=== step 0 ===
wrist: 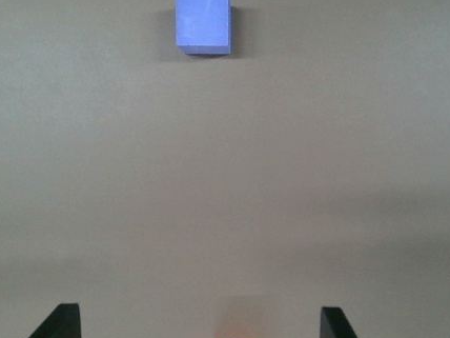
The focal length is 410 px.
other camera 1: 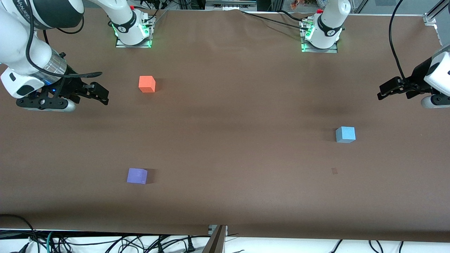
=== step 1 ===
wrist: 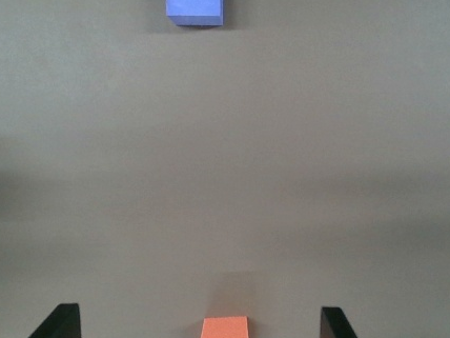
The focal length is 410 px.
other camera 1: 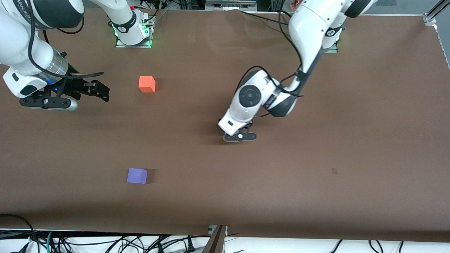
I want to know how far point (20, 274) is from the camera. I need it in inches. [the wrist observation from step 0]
Roughly 22.5 inches from the viewpoint.

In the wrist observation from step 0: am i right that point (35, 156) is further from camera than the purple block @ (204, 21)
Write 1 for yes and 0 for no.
1

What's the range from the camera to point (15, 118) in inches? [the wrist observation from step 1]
Depth: 20.9 inches.

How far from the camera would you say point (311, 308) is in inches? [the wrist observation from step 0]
About 22.0 inches.

